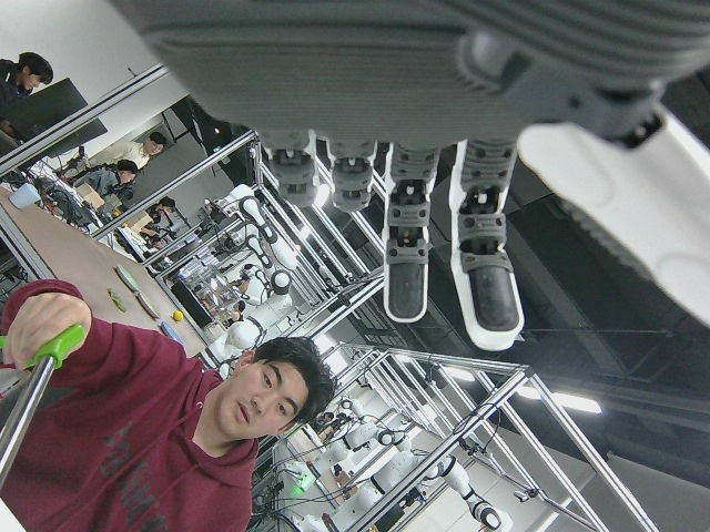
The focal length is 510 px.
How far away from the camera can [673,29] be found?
0.072 m

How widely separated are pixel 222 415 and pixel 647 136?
105.9 cm

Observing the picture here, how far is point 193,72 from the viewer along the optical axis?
97mm

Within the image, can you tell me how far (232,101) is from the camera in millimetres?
106

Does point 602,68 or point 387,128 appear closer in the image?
point 602,68

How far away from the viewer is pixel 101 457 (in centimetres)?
92.5

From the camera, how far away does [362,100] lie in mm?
101

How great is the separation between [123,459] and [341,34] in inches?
40.94

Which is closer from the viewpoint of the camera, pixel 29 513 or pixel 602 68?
pixel 602 68

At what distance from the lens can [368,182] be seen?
19.9 centimetres

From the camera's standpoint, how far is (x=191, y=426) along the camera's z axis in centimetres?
105.1

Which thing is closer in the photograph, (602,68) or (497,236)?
(602,68)

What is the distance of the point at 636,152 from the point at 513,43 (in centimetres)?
3.6

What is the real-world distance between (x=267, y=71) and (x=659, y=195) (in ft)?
0.259

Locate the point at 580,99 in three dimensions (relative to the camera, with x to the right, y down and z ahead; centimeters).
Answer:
(3.8, -2.8, 8.6)

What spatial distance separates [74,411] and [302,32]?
42.01 inches

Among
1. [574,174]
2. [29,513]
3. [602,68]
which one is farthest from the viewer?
[29,513]

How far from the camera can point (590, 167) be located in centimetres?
10.4

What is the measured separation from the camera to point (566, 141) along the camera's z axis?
0.339 feet

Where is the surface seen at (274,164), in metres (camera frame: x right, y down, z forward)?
(-0.032, -0.038, 0.198)

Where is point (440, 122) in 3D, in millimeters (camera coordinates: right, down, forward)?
(18, -29, 107)

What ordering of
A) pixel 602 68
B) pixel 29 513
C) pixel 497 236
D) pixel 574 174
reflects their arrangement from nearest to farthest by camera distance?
pixel 602 68
pixel 574 174
pixel 497 236
pixel 29 513
